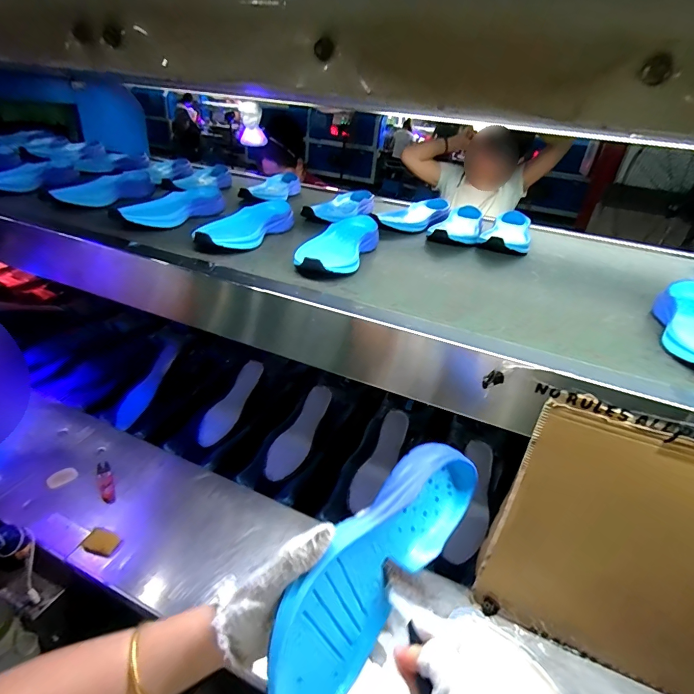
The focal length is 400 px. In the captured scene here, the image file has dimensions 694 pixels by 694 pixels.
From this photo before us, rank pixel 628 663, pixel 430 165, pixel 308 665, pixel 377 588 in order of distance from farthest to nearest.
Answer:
pixel 430 165, pixel 628 663, pixel 377 588, pixel 308 665

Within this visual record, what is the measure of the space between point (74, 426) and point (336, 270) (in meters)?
0.706

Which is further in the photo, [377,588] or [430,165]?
[430,165]

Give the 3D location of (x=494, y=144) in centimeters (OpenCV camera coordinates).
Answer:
(50.0, -68.7, 133.9)

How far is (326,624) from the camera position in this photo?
1.033ft

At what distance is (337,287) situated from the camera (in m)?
0.577

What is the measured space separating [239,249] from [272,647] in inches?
21.70

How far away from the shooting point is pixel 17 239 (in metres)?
0.878

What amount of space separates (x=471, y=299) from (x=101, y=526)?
72.5cm

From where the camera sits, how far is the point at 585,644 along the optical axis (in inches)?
22.25

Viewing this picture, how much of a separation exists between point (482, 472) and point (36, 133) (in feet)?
6.568

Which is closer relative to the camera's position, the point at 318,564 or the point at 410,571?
the point at 318,564

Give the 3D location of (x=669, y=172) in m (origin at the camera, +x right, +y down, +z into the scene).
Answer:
(1.270, -0.686, 1.556)

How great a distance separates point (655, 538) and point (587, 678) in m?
0.241

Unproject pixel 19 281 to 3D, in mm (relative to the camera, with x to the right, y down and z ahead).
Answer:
(-1380, -279, 1662)

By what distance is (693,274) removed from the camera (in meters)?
0.837

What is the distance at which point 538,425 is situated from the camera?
1.488ft

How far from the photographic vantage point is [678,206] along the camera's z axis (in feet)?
5.140

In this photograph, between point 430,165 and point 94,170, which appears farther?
point 430,165

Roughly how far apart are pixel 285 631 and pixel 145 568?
0.487m

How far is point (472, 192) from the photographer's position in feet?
5.158

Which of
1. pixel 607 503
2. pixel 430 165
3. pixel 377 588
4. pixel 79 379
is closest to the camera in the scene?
pixel 377 588

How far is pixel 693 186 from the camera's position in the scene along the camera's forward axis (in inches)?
58.91
